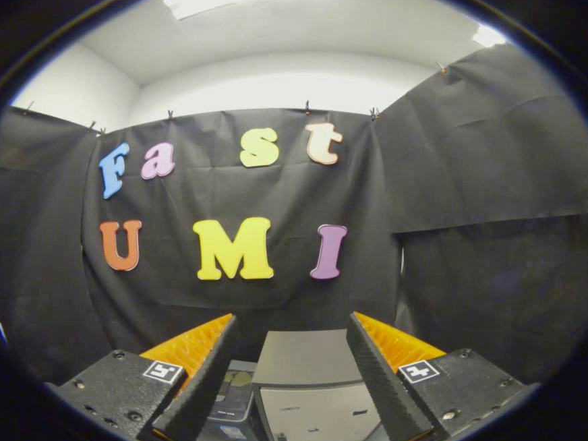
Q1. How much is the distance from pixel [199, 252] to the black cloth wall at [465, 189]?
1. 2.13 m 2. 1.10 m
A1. 2

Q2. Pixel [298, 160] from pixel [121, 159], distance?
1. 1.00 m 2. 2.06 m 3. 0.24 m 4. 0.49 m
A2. 1

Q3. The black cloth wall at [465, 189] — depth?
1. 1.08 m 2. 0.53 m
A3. 2

